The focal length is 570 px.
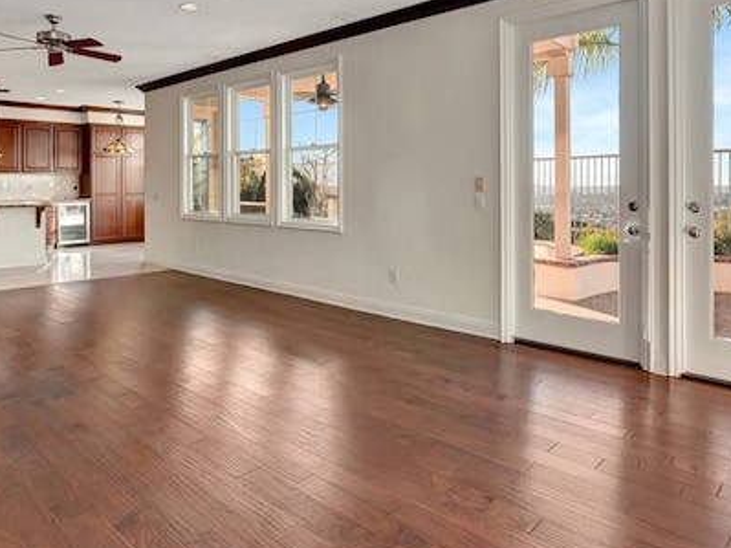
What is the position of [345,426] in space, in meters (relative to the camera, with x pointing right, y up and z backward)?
(-0.11, -0.74, -2.87)

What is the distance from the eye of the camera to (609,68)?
12.7ft

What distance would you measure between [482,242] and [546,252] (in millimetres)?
479

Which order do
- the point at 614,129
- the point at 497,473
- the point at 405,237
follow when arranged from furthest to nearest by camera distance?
1. the point at 405,237
2. the point at 614,129
3. the point at 497,473

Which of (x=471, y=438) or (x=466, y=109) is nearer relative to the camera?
(x=471, y=438)

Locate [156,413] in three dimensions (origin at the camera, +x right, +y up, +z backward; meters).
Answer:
(-1.10, -0.72, -2.93)

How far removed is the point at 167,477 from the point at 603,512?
1655 millimetres

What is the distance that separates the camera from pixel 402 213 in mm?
5005

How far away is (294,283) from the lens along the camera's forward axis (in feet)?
20.1

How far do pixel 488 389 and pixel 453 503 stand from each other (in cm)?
130

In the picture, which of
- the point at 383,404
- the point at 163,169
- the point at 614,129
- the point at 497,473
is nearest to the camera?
the point at 497,473

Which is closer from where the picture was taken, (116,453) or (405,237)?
(116,453)

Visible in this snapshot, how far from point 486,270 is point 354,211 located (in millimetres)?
1486

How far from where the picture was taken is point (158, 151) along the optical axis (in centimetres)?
786

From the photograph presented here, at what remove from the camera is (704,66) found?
3.46m

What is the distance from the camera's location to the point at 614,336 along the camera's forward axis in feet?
13.1

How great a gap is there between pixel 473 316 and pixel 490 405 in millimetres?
1500

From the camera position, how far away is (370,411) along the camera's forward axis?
10.1 feet

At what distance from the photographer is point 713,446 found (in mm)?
2776

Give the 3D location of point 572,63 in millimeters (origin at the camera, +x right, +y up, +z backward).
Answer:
(1436, 1483, -4021)

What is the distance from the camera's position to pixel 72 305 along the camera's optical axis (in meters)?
5.44

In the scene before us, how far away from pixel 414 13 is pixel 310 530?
4084 mm

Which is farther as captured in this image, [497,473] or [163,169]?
[163,169]
